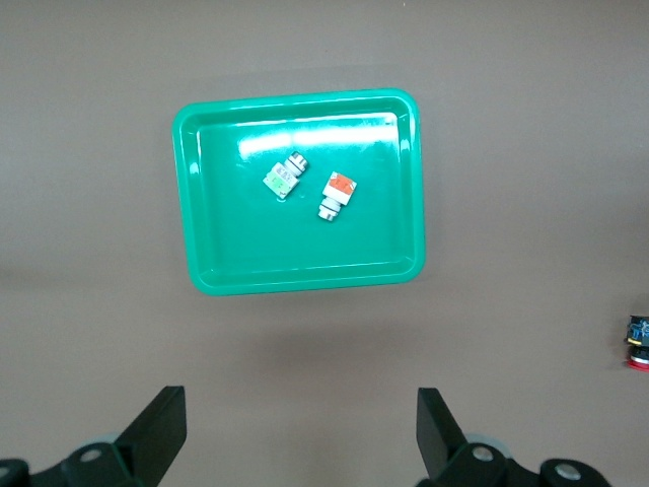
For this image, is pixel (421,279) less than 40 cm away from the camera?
no
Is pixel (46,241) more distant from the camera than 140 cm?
no
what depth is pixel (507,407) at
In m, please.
0.608 m
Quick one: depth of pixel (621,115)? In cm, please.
55.1 cm
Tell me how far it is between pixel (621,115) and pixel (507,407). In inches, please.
18.1 in
